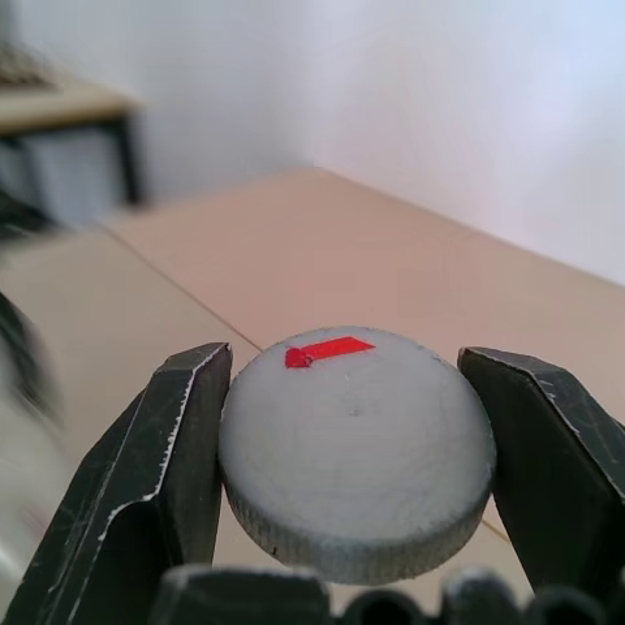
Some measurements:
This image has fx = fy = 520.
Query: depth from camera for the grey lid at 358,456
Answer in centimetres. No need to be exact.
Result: 8 cm
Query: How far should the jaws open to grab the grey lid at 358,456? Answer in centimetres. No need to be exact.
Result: 4 cm
